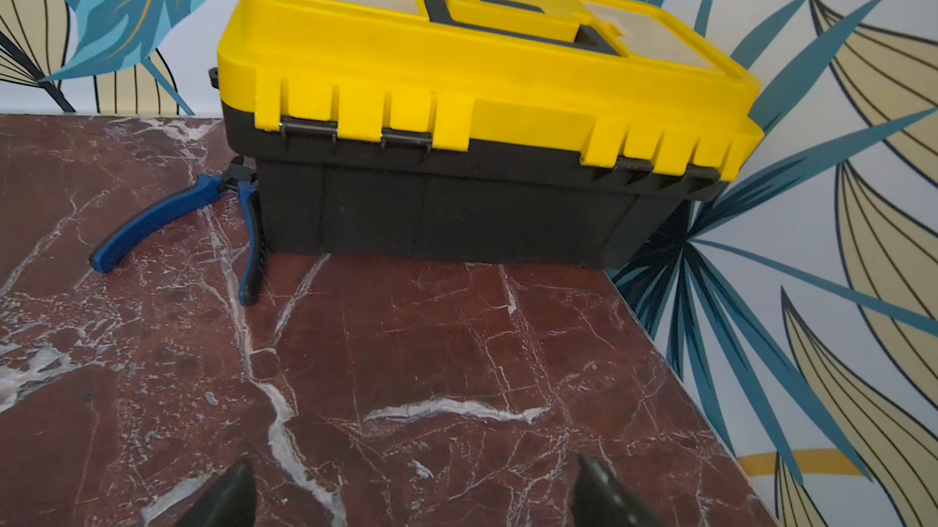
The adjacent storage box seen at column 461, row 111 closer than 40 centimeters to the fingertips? yes
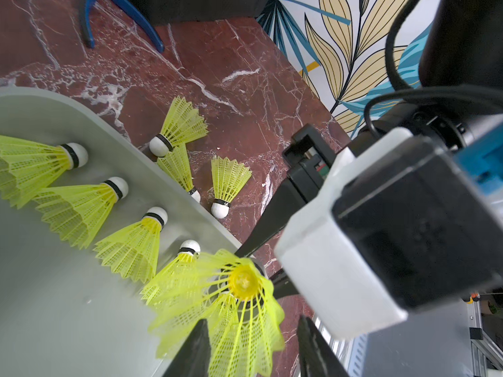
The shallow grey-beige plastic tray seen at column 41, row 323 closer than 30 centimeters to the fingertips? yes
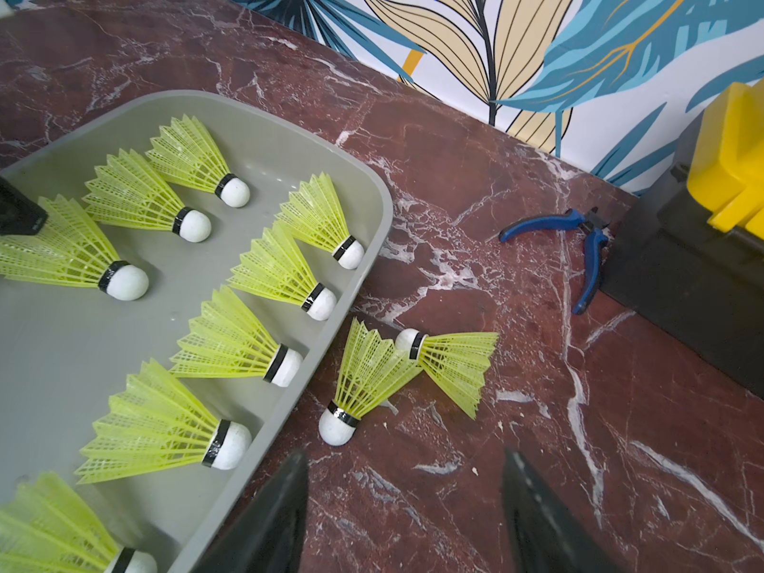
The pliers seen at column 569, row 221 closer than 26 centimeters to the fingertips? no
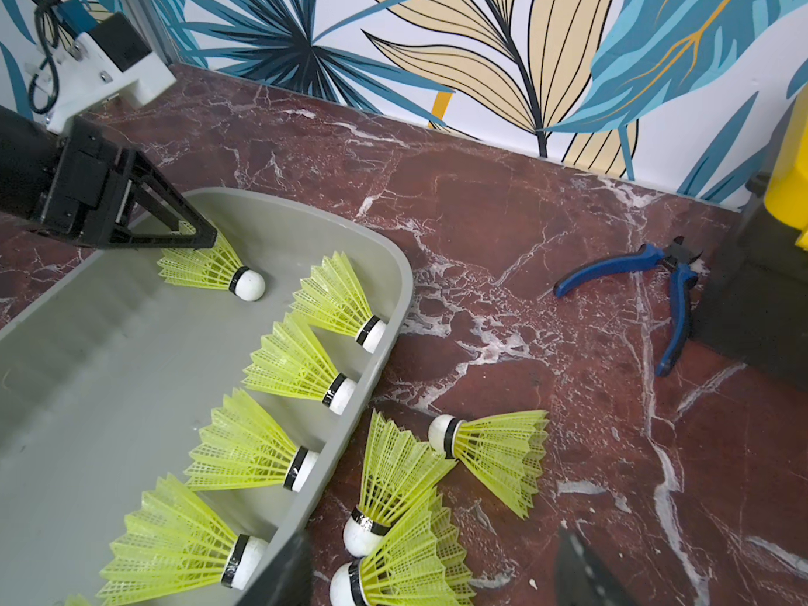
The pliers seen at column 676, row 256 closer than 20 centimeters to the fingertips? no
